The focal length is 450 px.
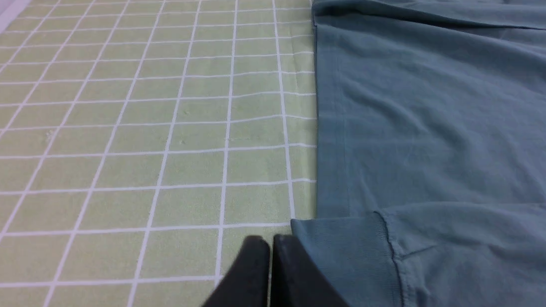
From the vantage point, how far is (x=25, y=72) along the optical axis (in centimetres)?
45.7

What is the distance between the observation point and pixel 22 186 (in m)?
0.329

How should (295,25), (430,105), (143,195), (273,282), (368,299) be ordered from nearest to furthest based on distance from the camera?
(273,282), (368,299), (143,195), (430,105), (295,25)

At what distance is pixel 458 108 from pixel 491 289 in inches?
7.17

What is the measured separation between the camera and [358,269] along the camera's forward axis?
0.895 ft

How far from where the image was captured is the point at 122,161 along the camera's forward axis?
13.79 inches

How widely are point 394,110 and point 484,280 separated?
0.559 ft

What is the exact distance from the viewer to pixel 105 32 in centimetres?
52.6

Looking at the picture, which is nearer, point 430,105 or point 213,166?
point 213,166

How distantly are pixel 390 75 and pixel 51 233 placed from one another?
0.323m

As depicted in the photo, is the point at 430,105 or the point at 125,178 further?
the point at 430,105

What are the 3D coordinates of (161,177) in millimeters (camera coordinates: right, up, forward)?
(-83, -18, 335)

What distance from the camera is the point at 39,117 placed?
0.396 meters

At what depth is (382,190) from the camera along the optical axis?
12.72 inches

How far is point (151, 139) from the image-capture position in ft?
1.217

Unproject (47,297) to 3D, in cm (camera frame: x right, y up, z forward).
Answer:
(-13.1, -8.4, 25.9)

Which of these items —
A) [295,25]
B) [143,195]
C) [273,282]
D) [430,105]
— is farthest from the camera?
[295,25]

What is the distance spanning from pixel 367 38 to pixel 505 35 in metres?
0.139

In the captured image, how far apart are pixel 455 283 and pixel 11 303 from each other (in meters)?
0.256

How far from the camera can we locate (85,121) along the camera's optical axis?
1.280 ft

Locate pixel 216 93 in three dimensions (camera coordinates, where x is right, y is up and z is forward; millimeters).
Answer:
(-54, 57, 423)

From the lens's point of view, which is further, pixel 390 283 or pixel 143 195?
pixel 143 195

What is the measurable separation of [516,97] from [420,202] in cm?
16.9
